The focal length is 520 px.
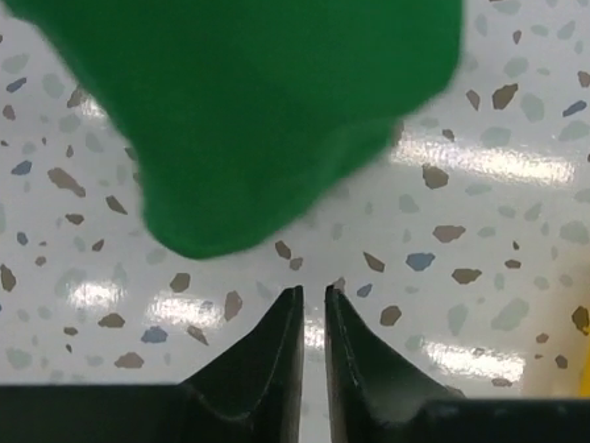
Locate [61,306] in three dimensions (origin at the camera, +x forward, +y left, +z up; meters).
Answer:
(0.371, 0.166, -0.060)

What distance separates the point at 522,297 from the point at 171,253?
239mm

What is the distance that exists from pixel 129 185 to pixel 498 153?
0.820ft

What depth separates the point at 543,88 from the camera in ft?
1.09

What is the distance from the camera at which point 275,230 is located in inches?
13.93

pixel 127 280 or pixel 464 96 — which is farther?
pixel 127 280

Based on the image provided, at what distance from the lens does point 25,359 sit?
0.38 m

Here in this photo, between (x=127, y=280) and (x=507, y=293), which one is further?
(x=127, y=280)

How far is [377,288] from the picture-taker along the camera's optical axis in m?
0.35

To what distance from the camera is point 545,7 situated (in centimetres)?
33.1

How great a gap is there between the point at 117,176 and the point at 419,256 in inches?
8.41

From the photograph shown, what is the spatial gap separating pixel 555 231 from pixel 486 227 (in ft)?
0.15

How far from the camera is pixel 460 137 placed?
33.9cm

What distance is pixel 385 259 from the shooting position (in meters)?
0.35

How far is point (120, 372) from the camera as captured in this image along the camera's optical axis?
36.8 cm

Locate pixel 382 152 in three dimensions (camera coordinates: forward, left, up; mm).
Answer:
(344, -58, 46)

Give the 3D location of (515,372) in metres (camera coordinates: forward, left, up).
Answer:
(0.339, -0.149, -0.102)

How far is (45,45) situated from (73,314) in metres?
0.19

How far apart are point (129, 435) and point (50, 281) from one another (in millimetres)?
367

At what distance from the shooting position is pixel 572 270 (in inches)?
13.12

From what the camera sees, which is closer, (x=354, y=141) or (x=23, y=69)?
(x=354, y=141)
